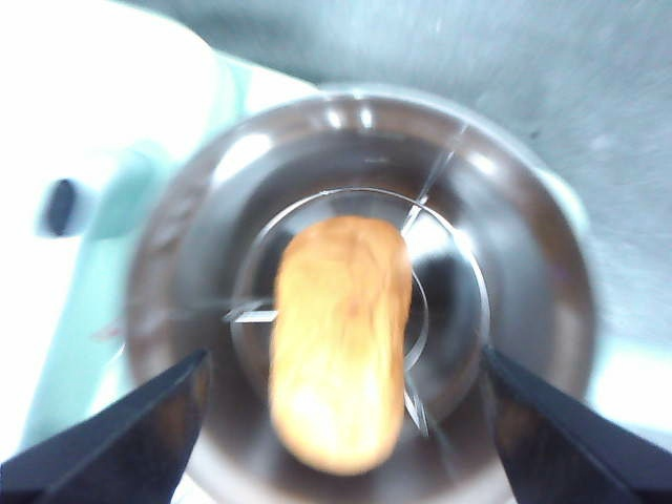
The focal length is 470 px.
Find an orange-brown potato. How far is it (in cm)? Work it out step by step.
Pixel: (339, 341)
Opposite edges: (330, 473), (347, 216)
Size in pixels = sqrt((347 - 330)^2 + (473 - 216)^2) = 258 px
Real size: about 9.6 cm
Distance = focal length * real size / size in pixels = 470 * 9.6 / 258 = 17.5 cm
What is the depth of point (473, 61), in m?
0.298
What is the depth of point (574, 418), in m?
0.085
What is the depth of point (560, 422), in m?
0.084
